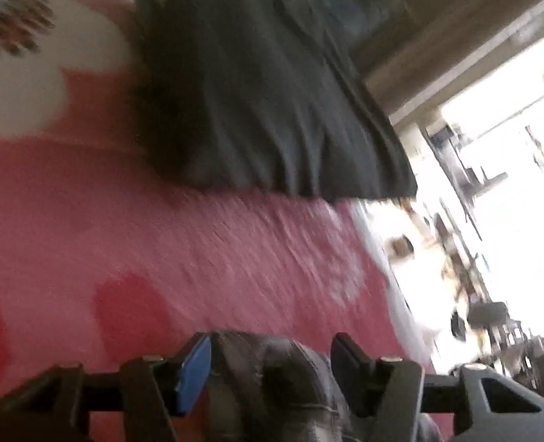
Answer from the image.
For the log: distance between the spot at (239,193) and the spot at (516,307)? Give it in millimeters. 2973 millimeters
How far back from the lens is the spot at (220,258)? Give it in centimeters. 24.5 centimeters
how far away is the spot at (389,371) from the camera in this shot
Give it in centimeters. 9.4 centimeters
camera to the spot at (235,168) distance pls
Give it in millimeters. 228 millimeters
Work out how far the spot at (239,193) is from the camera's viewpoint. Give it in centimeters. 29.9 centimeters
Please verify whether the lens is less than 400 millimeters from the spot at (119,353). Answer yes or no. Yes
